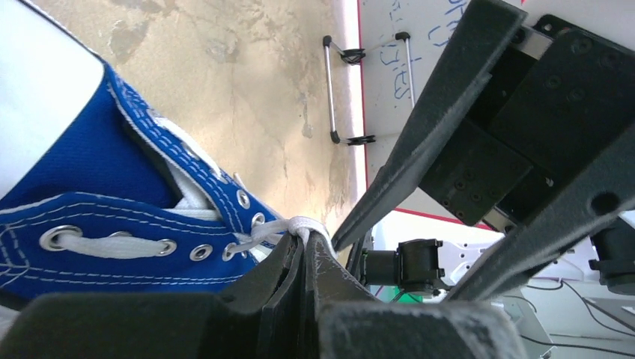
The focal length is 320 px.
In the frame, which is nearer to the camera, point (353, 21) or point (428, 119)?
point (428, 119)

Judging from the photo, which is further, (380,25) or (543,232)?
(380,25)

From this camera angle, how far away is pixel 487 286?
0.116m

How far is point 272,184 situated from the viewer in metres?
0.300

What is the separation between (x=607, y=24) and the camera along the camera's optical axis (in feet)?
0.387

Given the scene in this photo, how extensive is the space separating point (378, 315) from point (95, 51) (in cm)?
17.3

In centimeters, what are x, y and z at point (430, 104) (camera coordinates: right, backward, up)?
(4.6, -13.6, 3.3)

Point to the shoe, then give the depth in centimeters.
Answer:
(90, 165), 10.0 centimeters

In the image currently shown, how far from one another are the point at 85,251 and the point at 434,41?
1.541 ft

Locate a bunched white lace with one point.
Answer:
(299,225)

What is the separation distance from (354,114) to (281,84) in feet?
1.011

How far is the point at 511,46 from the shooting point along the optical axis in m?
0.138

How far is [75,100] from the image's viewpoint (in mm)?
95

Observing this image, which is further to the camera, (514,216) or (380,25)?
(380,25)

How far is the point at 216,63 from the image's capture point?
0.228 metres

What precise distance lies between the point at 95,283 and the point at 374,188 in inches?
4.20

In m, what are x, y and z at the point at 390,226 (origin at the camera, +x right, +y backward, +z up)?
(0.182, -0.862, -0.117)

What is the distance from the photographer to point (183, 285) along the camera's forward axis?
137mm

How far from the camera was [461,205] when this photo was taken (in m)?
0.173
